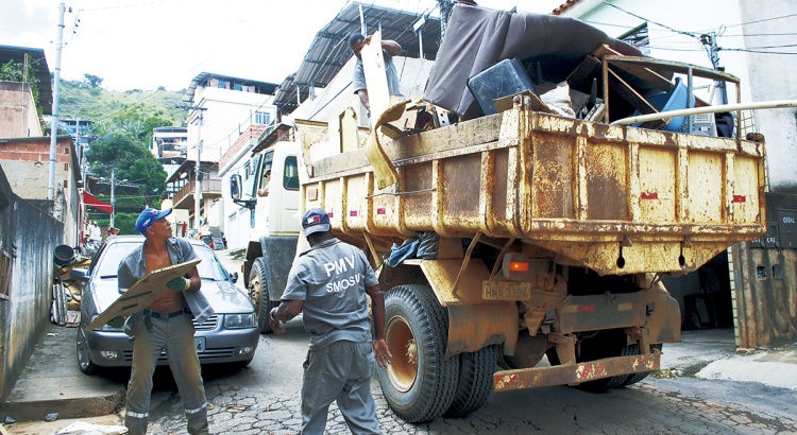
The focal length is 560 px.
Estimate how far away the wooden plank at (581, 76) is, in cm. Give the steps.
Endpoints: (595, 57), (575, 90)
Actual span ~ 30.7 cm
Span in pixels = sqrt((595 - 575)**2 + (90 - 57)**2) = 39 px
Depth = focal length * actual span / span in pixels = 560 * 30.7 / 39 = 440.8 cm
